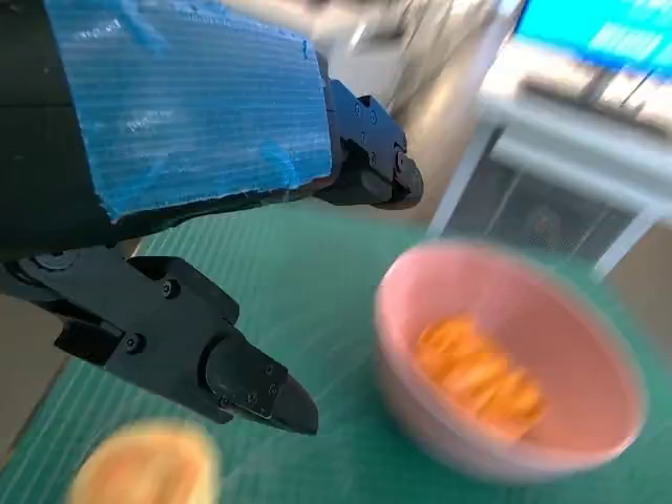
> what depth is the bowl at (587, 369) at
~32.8 cm
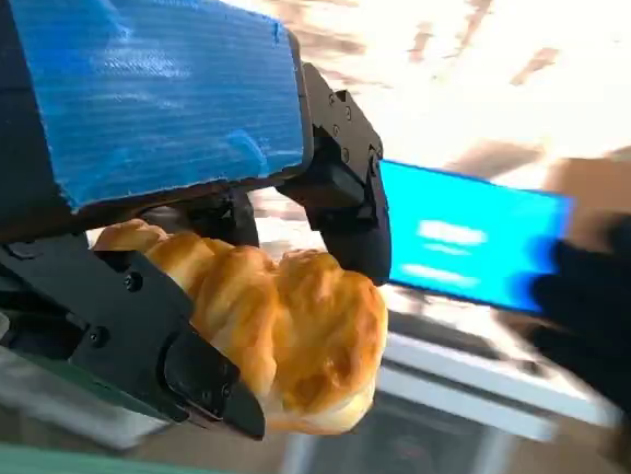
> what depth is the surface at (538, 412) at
~102.2 cm
